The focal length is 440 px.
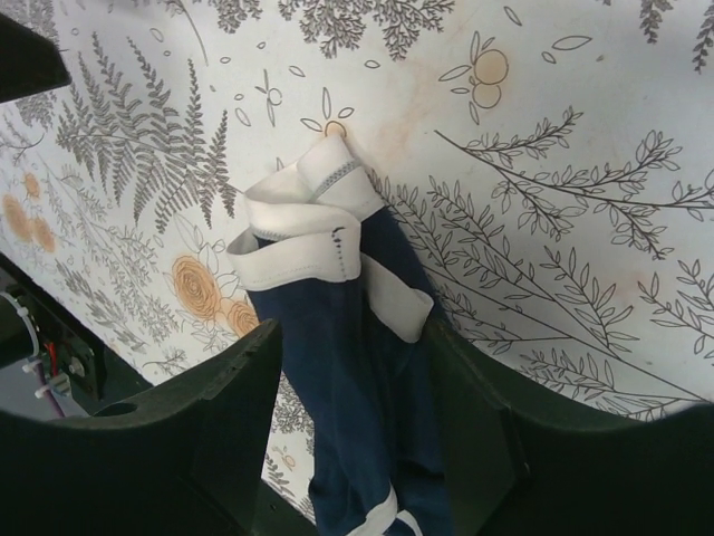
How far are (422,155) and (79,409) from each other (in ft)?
1.472

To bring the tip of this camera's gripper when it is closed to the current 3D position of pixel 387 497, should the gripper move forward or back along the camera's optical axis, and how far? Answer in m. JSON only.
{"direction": "forward", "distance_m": 0.023}

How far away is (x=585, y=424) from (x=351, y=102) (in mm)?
131

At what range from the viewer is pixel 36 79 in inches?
5.16

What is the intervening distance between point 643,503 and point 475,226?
4.53 inches

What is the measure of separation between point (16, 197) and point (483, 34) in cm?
36.9

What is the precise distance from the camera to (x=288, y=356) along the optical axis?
0.169 meters

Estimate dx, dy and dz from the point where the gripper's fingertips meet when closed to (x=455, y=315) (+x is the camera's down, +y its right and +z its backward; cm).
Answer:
(-0.3, 3.9, -1.7)

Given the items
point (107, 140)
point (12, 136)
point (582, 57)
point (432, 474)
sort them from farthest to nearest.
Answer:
1. point (12, 136)
2. point (107, 140)
3. point (432, 474)
4. point (582, 57)

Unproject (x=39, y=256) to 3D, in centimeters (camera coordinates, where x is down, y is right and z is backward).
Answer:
(-1.4, -25.9, -35.3)

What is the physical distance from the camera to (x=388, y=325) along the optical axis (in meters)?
0.152

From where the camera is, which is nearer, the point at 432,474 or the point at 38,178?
the point at 432,474

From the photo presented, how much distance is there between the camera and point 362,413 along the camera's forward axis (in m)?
0.157

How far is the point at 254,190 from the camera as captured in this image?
182mm

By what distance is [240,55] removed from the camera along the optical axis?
0.177 metres

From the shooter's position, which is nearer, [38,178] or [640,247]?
[640,247]

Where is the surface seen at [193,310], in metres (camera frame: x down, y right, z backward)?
(0.023, -0.097, -0.260)

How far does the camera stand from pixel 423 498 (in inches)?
7.07

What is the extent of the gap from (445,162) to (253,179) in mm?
91

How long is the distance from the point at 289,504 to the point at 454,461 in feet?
0.698

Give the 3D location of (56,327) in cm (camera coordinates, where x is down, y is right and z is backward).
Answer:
(4.7, -26.1, -37.6)

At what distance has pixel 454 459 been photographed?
107mm

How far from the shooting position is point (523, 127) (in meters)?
0.131

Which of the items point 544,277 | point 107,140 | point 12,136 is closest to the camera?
point 544,277

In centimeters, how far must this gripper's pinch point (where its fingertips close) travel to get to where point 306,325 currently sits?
2.0

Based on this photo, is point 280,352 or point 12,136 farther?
point 12,136

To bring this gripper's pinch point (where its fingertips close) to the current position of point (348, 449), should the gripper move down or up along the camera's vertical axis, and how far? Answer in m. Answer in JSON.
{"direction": "down", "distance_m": 0.047}
